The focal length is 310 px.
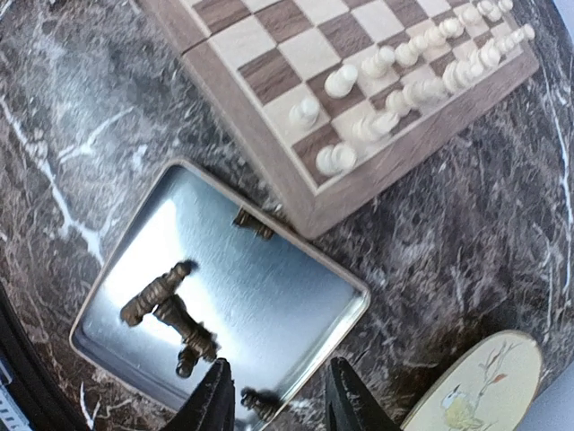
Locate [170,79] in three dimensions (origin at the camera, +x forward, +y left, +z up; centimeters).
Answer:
(19.3, 7.6, 9.6)

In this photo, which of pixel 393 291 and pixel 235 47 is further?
pixel 393 291

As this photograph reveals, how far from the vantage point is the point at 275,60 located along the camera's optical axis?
6.87 inches

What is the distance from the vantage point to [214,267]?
205 mm

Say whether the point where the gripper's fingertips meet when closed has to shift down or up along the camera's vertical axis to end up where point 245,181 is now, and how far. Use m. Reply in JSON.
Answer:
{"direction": "up", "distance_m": 0.075}

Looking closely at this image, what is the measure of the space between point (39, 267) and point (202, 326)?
0.142 meters

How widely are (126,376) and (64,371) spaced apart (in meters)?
0.068

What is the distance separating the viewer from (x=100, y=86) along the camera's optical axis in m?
0.187

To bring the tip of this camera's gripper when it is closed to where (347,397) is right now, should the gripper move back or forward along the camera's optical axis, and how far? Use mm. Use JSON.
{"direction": "back", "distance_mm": 24}

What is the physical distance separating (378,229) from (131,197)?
17.8 cm

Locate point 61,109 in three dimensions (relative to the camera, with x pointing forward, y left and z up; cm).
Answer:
(18.4, 16.5, 8.1)

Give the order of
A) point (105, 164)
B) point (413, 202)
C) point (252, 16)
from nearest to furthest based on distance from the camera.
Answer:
point (252, 16), point (105, 164), point (413, 202)

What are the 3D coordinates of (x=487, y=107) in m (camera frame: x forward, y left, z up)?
(0.195, -0.165, 0.086)

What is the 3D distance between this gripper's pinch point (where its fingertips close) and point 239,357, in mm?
135

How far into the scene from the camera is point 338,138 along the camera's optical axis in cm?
18.3

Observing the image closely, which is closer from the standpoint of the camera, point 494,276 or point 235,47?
point 235,47

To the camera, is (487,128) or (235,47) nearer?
(235,47)

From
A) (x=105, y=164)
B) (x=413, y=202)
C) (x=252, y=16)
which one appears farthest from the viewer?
(x=413, y=202)

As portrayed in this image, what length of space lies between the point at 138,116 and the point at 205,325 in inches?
6.14

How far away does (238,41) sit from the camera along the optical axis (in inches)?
6.73

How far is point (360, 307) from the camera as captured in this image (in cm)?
21.2

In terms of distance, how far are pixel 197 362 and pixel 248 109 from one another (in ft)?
0.597

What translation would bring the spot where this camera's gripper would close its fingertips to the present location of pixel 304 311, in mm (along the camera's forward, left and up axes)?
(121, -18, -17)

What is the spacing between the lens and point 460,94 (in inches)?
7.50

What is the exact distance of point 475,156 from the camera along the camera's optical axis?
223 millimetres

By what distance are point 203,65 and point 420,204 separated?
0.183 metres

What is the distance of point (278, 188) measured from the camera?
182mm
